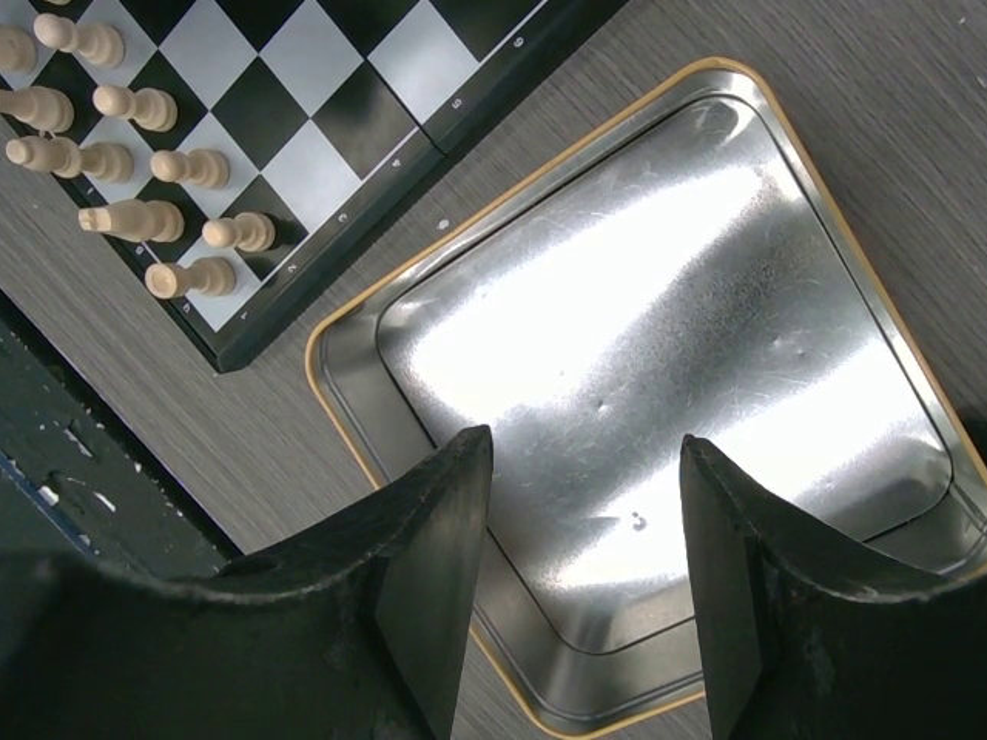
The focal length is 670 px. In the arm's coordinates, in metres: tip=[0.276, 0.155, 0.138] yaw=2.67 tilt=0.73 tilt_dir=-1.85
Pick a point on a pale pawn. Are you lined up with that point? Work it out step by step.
Pale pawn: at (88, 39)
Where the gripper would land if lowered straight down: (638, 365)
Gap right in the image: about -0.214 m
Gap up in the image: about 0.125 m
Image right, in the arm's axes = (cos(yaw), sin(yaw)) = (cos(2.67), sin(2.67)) = (-0.891, 0.454)
Image up, in the arm's axes = (-sin(yaw), cos(yaw)) = (-0.454, -0.891)
Move = gap right * image right + gap up * image up = -0.214 * (-0.891, 0.454) + 0.125 * (-0.454, -0.891) = (0.134, -0.209) m
Goal = tip + move = (0.276, 0.155) + (0.134, -0.209) = (0.410, -0.054) m
Length of the move = sqrt(0.134^2 + (-0.209)^2) = 0.248 m
Lined up (within 0.02 m)? 0.248 >= 0.02, so no
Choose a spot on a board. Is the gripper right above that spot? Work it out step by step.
Board: at (343, 93)
Where the gripper would land if lowered straight down: (638, 365)
Gap right in the image: about -0.114 m
Gap up in the image: about 0.105 m
Image right, in the arm's axes = (cos(yaw), sin(yaw)) = (cos(2.67), sin(2.67)) = (-0.891, 0.454)
Image up, in the arm's axes = (-sin(yaw), cos(yaw)) = (-0.454, -0.891)
Move = gap right * image right + gap up * image up = -0.114 * (-0.891, 0.454) + 0.105 * (-0.454, -0.891) = (0.054, -0.145) m
Goal = tip + move = (0.276, 0.155) + (0.054, -0.145) = (0.330, 0.010) m
Length of the move = sqrt(0.054^2 + (-0.145)^2) = 0.155 m
Lined up (within 0.02 m)? 0.155 >= 0.02, so no
